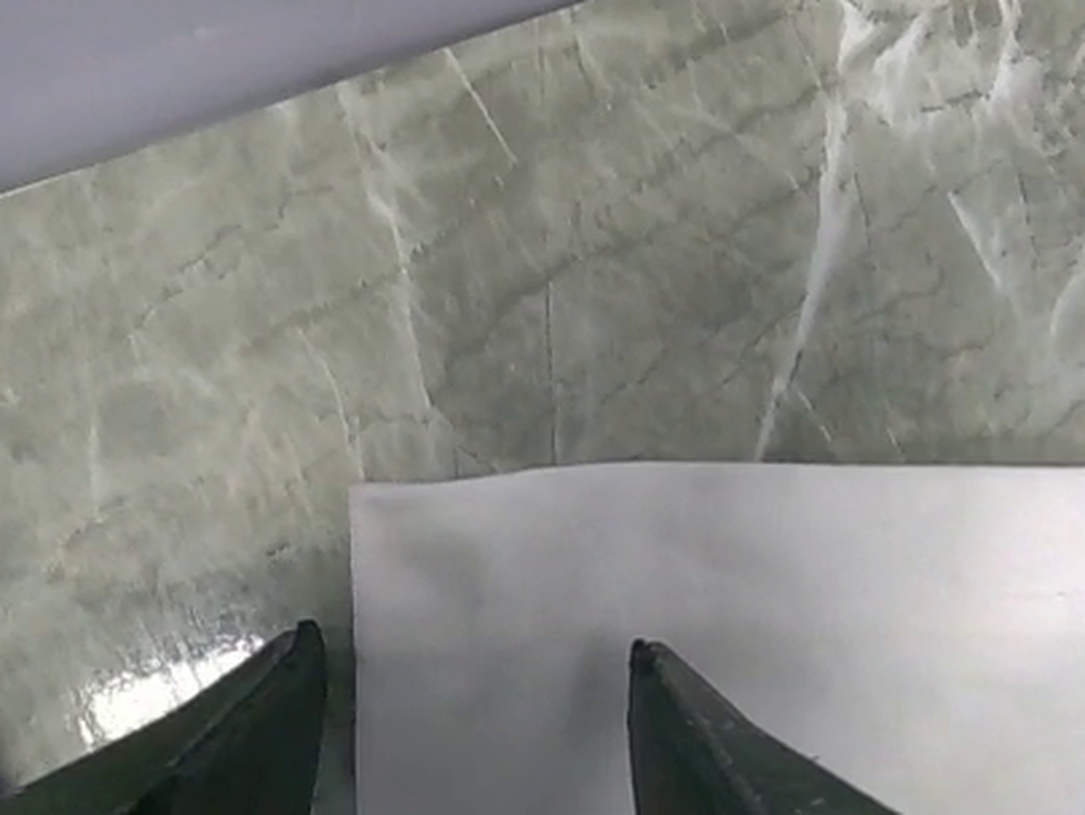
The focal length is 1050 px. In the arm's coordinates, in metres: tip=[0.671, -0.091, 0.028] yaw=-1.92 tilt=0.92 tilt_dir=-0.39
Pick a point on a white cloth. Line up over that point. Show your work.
White cloth: pixel (1083, 668)
Going straight down, the gripper lands at: (473, 656)
Offset right in the picture ~ 0.093 m
Offset up in the picture ~ 0.000 m
Picture right, in the arm's axes = (cos(yaw), sin(yaw)) = (cos(-1.92), sin(-1.92)) = (-0.342, -0.940)
Picture up, in the arm's axes = (-sin(yaw), cos(yaw)) = (0.940, -0.342)
Move = offset right * picture right + offset up * picture up = 0.093 * (-0.342, -0.940) + 0.000 * (0.940, -0.342) = (-0.032, -0.087) m
Goal = tip + move = (0.671, -0.091) + (-0.032, -0.087) = (0.639, -0.178) m
Length of the move = sqrt((-0.032)**2 + (-0.087)**2) = 0.093 m
Lined up to begin with (within 0.02 m)? 0.093 >= 0.02, so no
